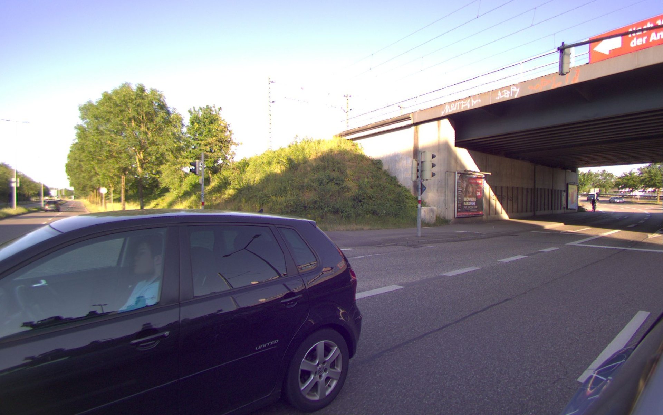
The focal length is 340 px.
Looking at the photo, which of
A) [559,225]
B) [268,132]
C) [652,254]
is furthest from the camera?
[268,132]

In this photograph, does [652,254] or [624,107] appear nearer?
[652,254]

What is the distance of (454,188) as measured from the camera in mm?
20741

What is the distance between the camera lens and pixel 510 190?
26412 millimetres

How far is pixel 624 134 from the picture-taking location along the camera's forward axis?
2031 cm

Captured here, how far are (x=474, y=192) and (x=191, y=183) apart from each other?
37.8 meters

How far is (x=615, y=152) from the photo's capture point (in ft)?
92.8

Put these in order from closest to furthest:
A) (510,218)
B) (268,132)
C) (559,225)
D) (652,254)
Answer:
(652,254) → (559,225) → (510,218) → (268,132)

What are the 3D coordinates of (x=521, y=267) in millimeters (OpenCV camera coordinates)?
(4610, 1454, 8120)

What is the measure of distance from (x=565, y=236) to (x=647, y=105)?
6.00 meters

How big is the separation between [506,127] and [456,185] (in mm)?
4095

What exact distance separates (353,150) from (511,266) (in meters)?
18.7

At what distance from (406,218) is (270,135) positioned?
25.1 meters

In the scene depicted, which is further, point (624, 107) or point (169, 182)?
point (169, 182)

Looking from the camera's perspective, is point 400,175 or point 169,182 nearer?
point 400,175

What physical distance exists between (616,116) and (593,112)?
45.5 inches

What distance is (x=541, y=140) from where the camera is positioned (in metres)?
23.2

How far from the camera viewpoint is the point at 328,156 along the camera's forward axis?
23.7 meters

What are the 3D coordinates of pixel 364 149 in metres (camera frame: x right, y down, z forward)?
(2.86, -4.00, 26.54)

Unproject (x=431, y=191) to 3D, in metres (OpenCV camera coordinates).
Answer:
(6.48, -0.73, 21.25)

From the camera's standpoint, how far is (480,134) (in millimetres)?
20344

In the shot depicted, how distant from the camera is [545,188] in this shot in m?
31.7

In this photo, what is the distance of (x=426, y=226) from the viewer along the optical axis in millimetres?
17920
